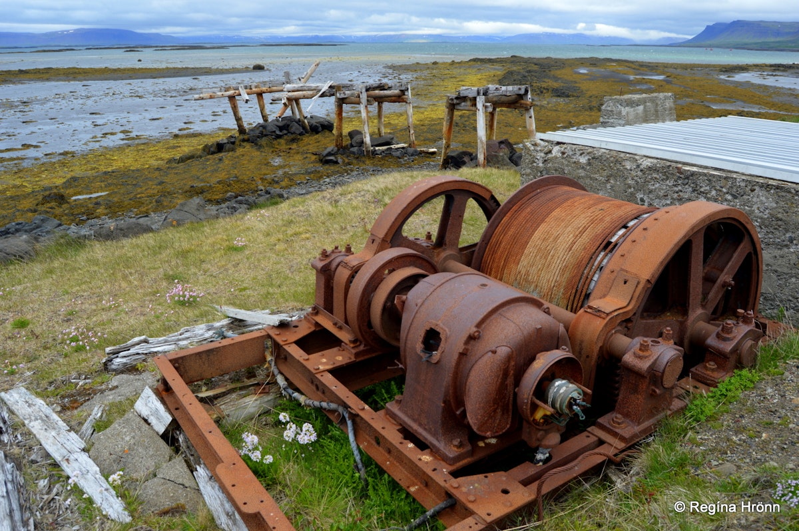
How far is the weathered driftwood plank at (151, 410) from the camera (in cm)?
442.6
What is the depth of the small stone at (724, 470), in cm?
330.1
